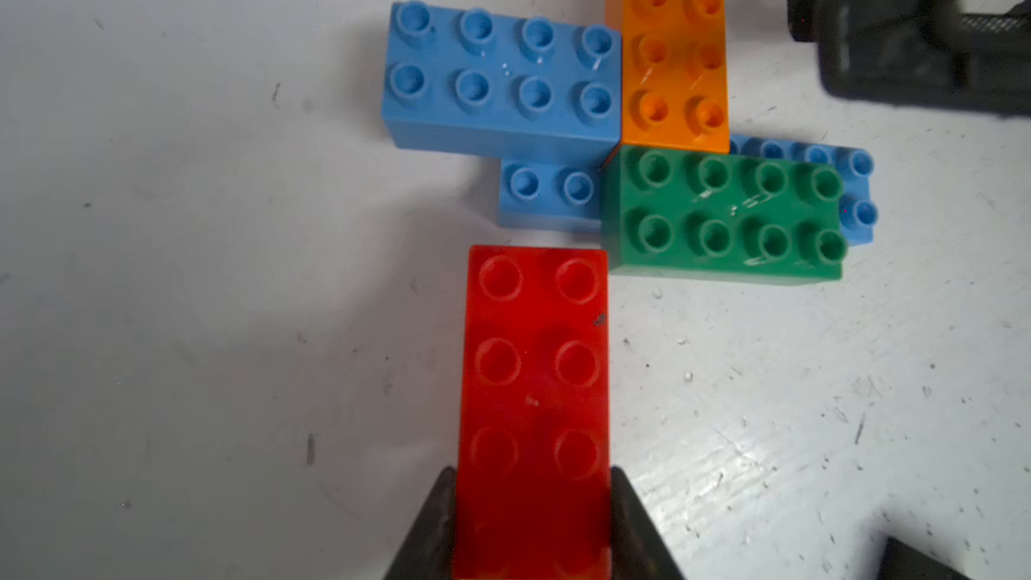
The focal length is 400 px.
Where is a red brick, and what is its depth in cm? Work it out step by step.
Location: (536, 379)
Edges: (460, 412), (608, 416)
Span in the image = √((608 − 460)² + (416 − 412)²) = 148 px
Physical span ≈ 3.1 cm
Distance from the camera = focal length × physical span / span in the image = 400 × 3.1 / 148 = 8.4 cm
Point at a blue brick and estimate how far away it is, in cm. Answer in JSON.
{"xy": [498, 75], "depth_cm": 10.7}
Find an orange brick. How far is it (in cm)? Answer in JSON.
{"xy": [673, 40], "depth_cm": 11.3}
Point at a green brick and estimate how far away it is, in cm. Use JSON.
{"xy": [728, 212], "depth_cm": 10.8}
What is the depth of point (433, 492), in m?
0.084
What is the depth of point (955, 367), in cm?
15.2
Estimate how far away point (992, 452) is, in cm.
14.9
